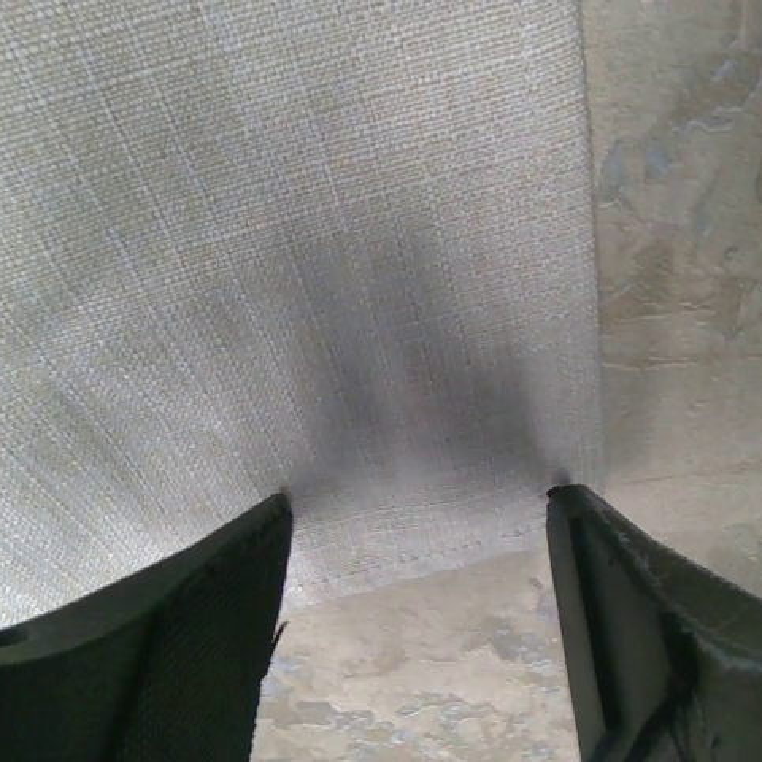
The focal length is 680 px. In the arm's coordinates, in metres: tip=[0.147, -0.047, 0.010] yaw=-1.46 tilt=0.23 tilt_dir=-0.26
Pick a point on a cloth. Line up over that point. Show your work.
Cloth: pixel (191, 269)
Going straight down, the gripper lands at: (429, 487)
Offset right in the picture ≈ -0.039 m
Offset up in the picture ≈ 0.056 m
Picture right, in the arm's axes = (cos(yaw), sin(yaw)) = (cos(-1.46), sin(-1.46)) = (0.111, -0.994)
Picture up, in the arm's axes = (-sin(yaw), cos(yaw)) = (0.994, 0.111)
Move = offset right × picture right + offset up × picture up = -0.039 × (0.111, -0.994) + 0.056 × (0.994, 0.111) = (0.051, 0.045) m
New position = tip + move = (0.147, -0.047) + (0.051, 0.045) = (0.198, -0.002) m
Length of the move = √(0.051² + 0.045²) = 0.068 m
Lined up before moving (within 0.02 m)? 0.068 ≥ 0.02, so no
